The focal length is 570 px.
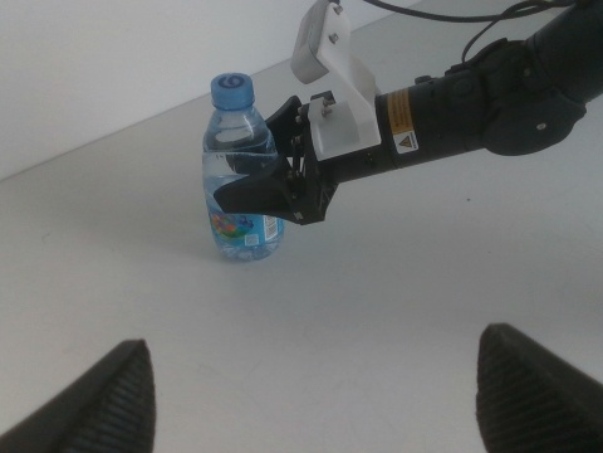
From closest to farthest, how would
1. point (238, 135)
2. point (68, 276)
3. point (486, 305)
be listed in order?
1. point (238, 135)
2. point (486, 305)
3. point (68, 276)

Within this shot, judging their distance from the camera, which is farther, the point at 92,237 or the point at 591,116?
the point at 591,116

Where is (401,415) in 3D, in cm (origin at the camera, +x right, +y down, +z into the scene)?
(7.1, 13.4, 40.4)

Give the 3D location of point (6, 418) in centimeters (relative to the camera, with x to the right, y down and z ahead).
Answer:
(-22.0, 14.3, 42.7)

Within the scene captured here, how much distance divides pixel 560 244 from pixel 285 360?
0.863 ft

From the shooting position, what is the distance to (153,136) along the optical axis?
67.8 centimetres

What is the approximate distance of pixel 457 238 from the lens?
519 mm

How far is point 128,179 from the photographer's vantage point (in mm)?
622

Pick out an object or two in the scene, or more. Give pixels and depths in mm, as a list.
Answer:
- bottle (229, 141): 426 mm

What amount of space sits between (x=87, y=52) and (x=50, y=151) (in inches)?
4.75

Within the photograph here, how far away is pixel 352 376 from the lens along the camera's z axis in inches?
16.87

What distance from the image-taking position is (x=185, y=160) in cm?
64.0

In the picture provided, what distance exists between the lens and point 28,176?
2.104 ft

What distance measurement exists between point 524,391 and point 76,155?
651mm

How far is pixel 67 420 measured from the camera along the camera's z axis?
0.09 meters

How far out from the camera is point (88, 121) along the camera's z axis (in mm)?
651

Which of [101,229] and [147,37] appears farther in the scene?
[147,37]

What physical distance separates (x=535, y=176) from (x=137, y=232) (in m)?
0.40
